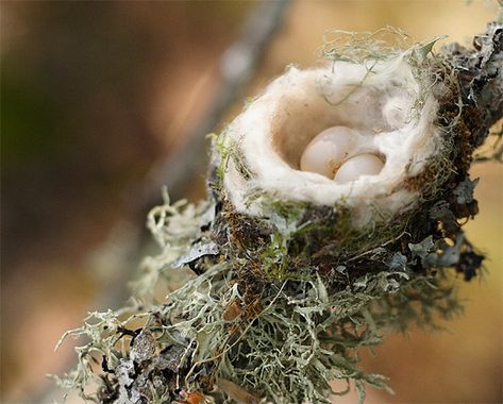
Prompt: How broad is the nest lining at (322, 107)?
Response: 3.8 centimetres

Prompt: How far is the nest lining at (322, 107) away from the white egg at (328, 151)?
Response: Approximately 1.0 centimetres.

Prompt: Looking at the picture, what's the actual width of the white egg at (328, 151)?
Response: About 0.7 centimetres, judging by the image.

